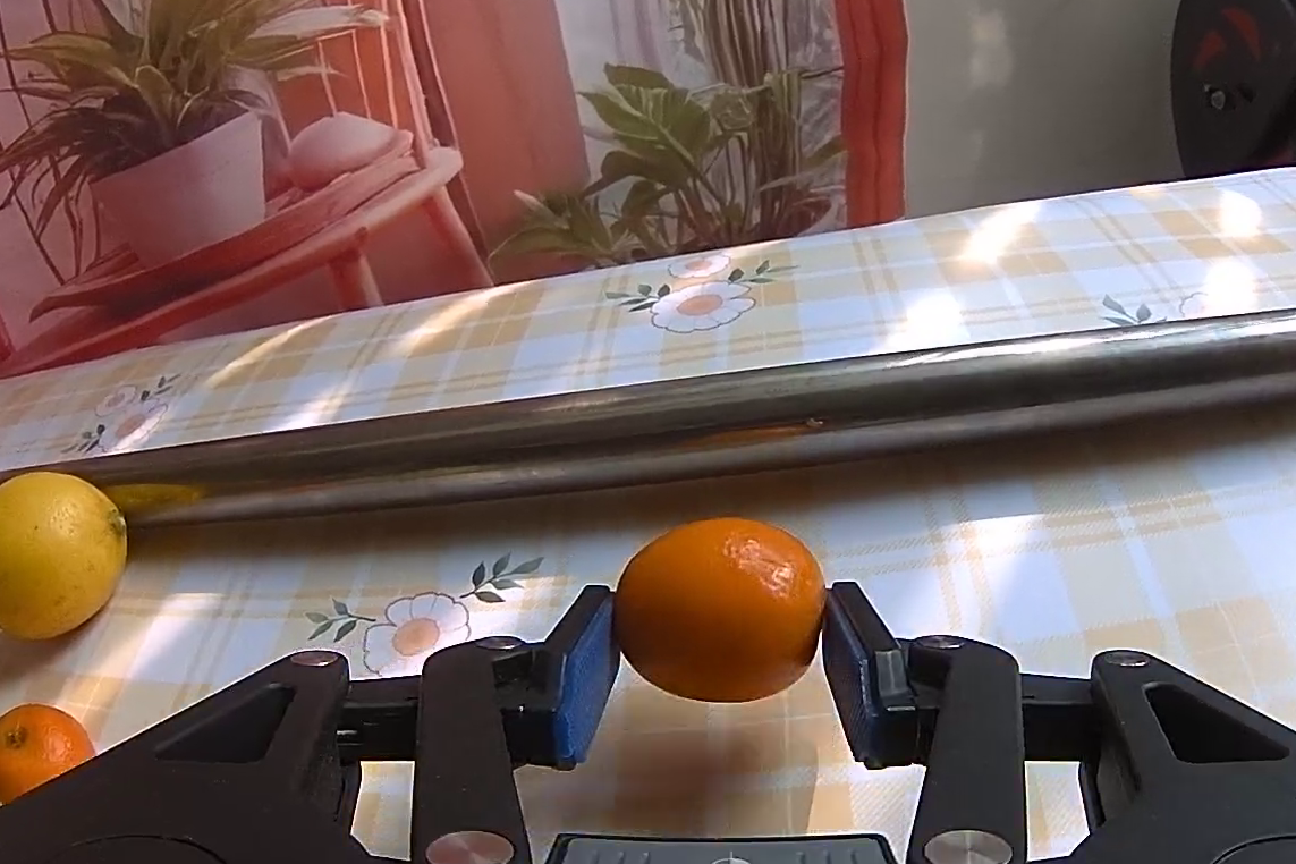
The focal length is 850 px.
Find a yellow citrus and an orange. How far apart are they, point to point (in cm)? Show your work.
Yellow citrus: at (44, 547), depth ≈ 19.6 cm
Orange: at (718, 608), depth ≈ 13.1 cm
Difference across the image ≈ 20.8 cm
Depth difference = 19.6 - 13.1 = 6.5 cm
Straight-line distance = sqrt(difference across the image^2 + depth difference^2) = sqrt(20.8^2 + 6.5^2) = 21.8 cm
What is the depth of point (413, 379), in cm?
30.8
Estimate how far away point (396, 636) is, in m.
0.206
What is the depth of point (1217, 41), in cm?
91.7
